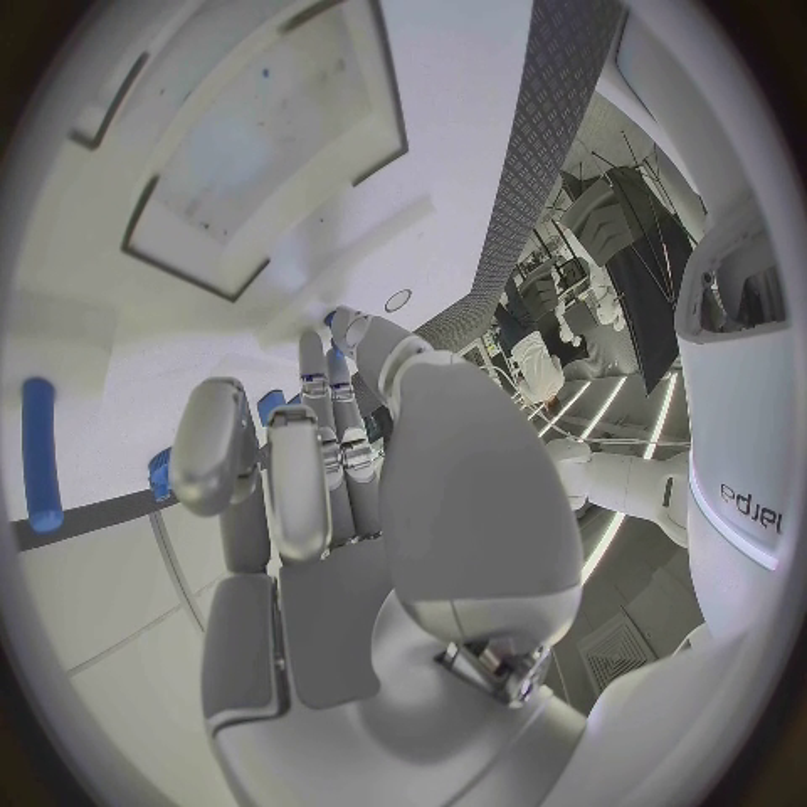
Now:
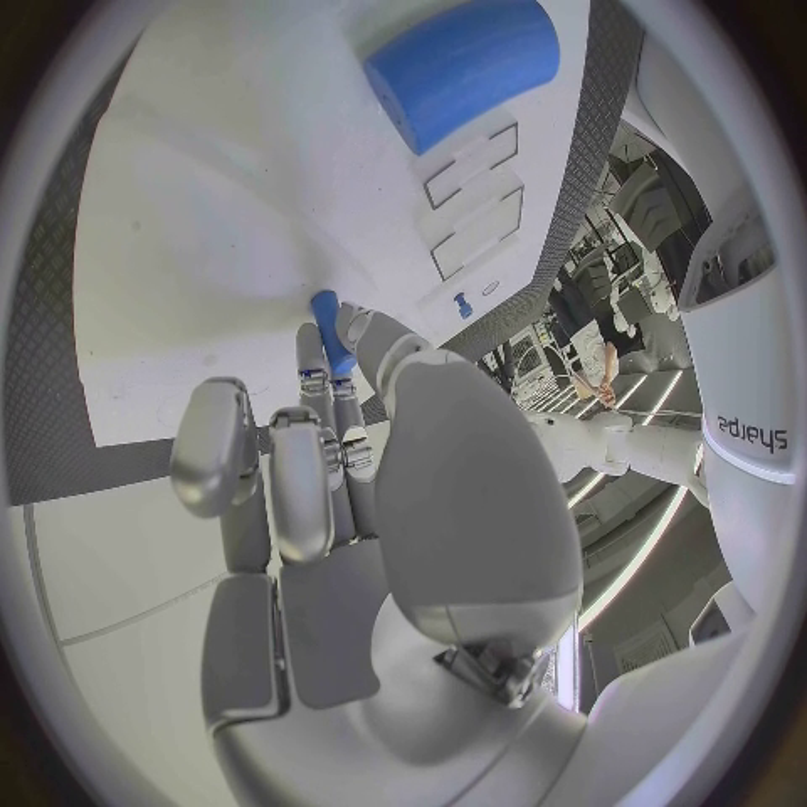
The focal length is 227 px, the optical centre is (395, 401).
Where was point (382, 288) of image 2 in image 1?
[220, 346]
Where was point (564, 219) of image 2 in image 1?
[507, 227]
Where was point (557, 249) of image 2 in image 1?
[499, 265]
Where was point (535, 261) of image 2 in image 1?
[470, 280]
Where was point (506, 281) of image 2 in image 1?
[431, 306]
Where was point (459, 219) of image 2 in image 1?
[307, 230]
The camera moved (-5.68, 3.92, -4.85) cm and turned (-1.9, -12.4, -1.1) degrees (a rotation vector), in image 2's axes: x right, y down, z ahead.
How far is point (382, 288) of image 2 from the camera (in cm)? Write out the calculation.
In image 1: (220, 346)
Lens distortion: too large to triangulate
Depth by eye ≈ 15.9 cm
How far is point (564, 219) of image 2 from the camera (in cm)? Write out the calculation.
In image 1: (507, 227)
Lens distortion: too large to triangulate
Depth by eye ≈ 17.7 cm
